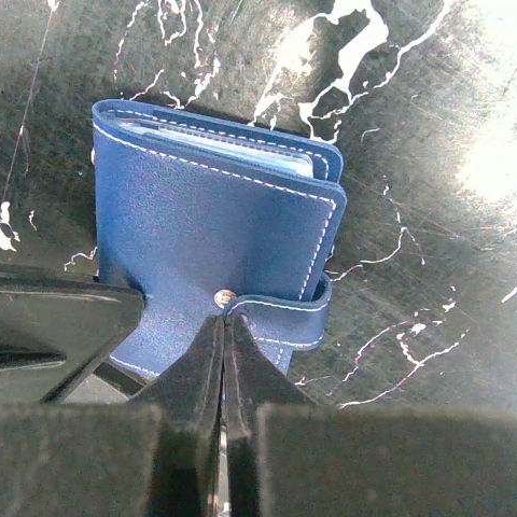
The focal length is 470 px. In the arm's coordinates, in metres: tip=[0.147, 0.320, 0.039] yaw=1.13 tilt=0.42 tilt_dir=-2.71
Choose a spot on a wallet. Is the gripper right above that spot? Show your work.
Wallet: pixel (221, 198)
Spot straight below the gripper: (232, 306)
Offset right in the image ≈ -0.004 m
Offset up in the image ≈ 0.040 m
Image right, in the arm's axes = (cos(yaw), sin(yaw)) = (cos(1.13), sin(1.13)) = (0.427, 0.904)
Image up, in the arm's axes = (-sin(yaw), cos(yaw)) = (-0.904, 0.427)
Move = offset right × image right + offset up × image up = -0.004 × (0.427, 0.904) + 0.040 × (-0.904, 0.427) = (-0.038, 0.013) m
Target = tip + move = (0.147, 0.320) + (-0.038, 0.013) = (0.109, 0.333) m
Length of the move = √((-0.038)² + 0.013²) = 0.040 m
Lined up (within 0.02 m)? 0.040 ≥ 0.02, so no
